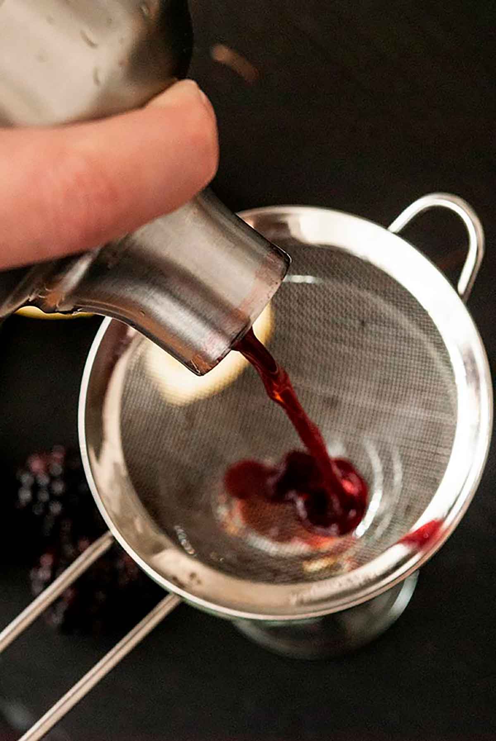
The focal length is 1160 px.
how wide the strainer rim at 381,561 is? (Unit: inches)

3.4in

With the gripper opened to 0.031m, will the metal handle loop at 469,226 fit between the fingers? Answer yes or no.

yes

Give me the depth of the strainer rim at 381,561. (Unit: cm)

25.3cm

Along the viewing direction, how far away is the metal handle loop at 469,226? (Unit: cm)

25.5cm

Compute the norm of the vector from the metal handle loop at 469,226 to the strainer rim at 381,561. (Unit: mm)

76mm

